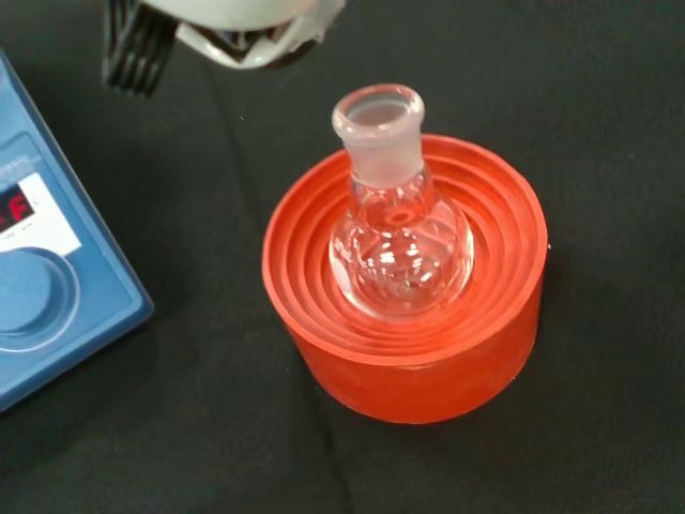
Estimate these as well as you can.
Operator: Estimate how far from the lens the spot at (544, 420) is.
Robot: Around 22 centimeters.
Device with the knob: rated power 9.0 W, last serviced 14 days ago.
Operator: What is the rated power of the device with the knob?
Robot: 9.0 W
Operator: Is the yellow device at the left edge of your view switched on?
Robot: The device at the left edge is blue, not yellow, and its display is lit with red characters.
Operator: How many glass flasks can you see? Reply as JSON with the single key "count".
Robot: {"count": 1}
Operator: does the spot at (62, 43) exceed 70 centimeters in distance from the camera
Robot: No.
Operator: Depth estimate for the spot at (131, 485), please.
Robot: Around 24 centimeters.
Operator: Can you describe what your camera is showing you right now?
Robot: A clear, round glass flask sits in a red-orange ringed stand on a black cloth, with part of a blue device with a knob and display at the left and part of a gripper at the top.
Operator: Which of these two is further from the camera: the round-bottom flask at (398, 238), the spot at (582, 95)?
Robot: The spot at (582, 95).
